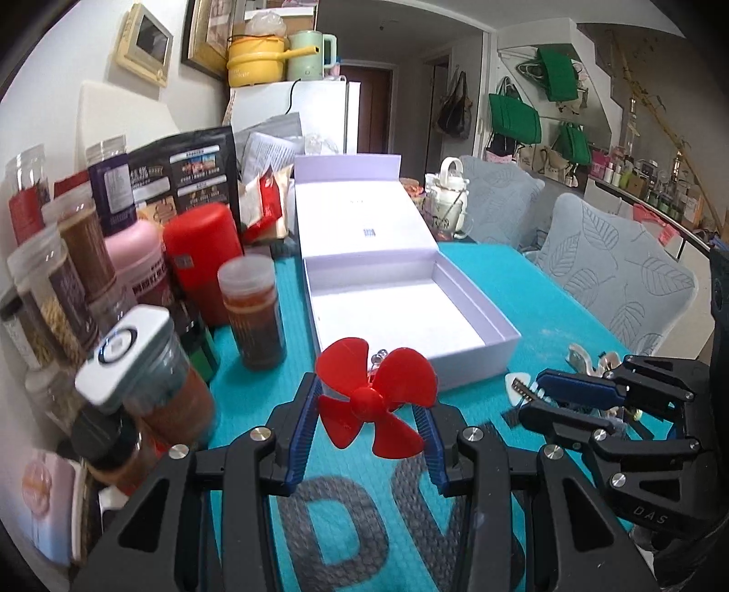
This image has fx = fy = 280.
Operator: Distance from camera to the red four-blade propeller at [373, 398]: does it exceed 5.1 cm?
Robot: yes
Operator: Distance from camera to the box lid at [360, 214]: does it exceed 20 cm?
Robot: yes
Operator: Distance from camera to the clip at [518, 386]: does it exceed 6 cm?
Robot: yes
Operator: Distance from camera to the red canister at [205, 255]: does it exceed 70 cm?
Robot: no
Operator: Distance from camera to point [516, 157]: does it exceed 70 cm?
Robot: yes
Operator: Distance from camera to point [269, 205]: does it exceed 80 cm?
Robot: no
